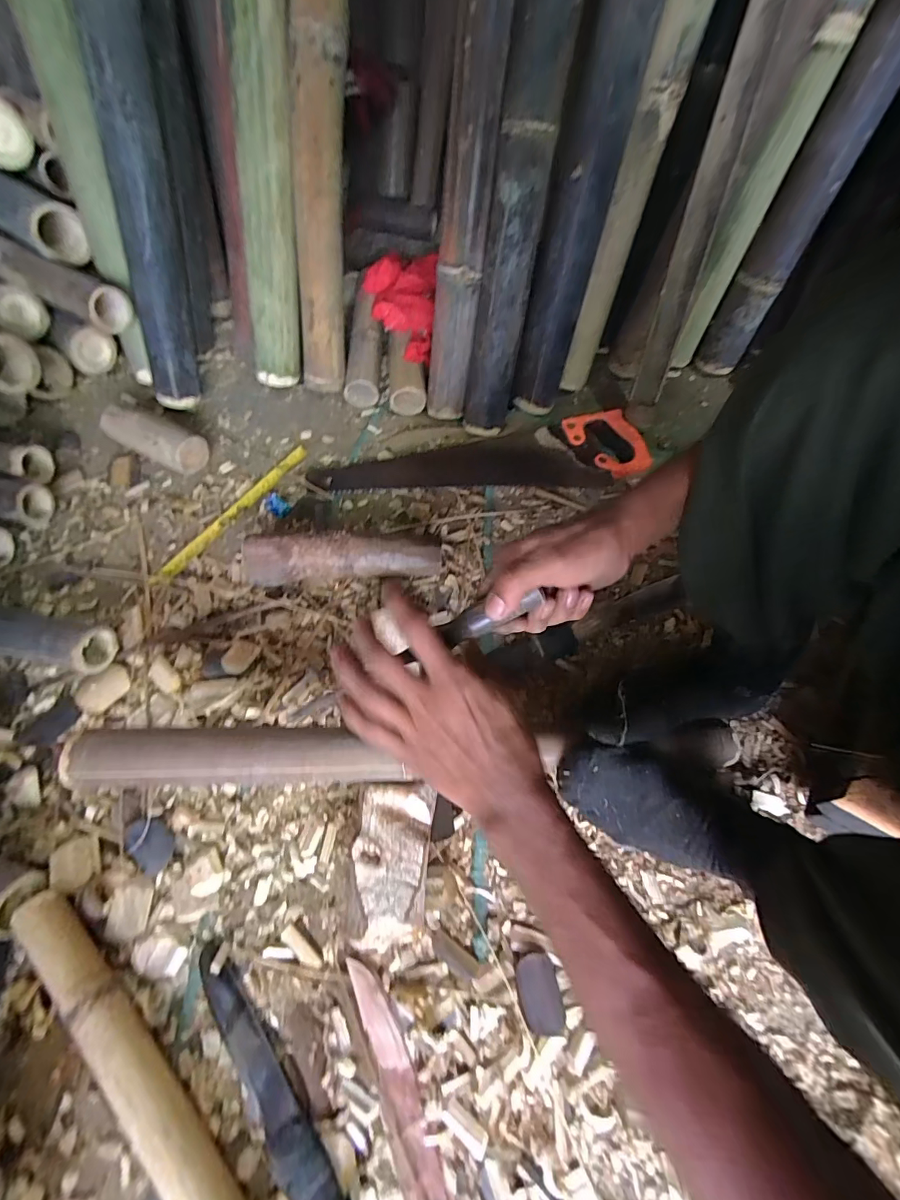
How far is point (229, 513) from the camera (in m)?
0.68
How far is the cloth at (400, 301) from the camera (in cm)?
76.3
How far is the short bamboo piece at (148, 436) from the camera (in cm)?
69.7
